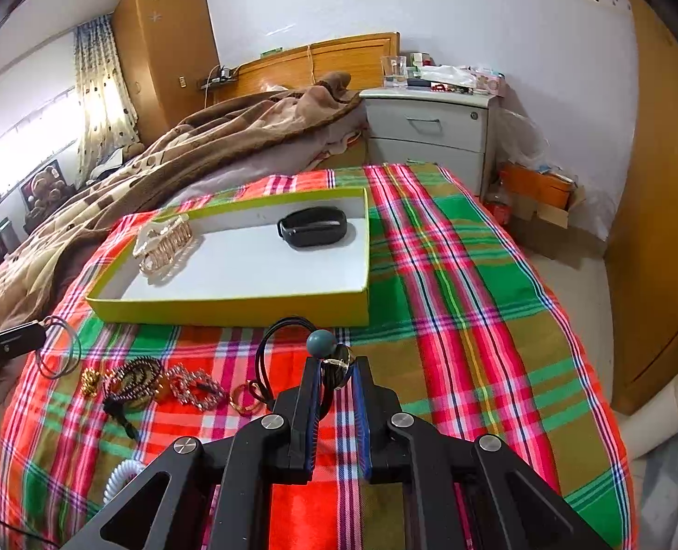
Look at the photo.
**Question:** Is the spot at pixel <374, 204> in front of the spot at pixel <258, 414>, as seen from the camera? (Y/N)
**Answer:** N

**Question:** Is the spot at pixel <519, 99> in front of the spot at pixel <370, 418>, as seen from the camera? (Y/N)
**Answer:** N

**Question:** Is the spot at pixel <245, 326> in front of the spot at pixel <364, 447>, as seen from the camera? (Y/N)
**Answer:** N

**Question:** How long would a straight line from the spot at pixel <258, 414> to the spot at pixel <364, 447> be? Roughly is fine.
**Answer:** 10 centimetres

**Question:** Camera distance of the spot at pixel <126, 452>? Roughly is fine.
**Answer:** 12 centimetres

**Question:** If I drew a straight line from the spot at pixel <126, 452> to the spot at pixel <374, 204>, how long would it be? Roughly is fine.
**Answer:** 33 centimetres

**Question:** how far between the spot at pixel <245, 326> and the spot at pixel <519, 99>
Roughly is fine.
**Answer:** 127 centimetres

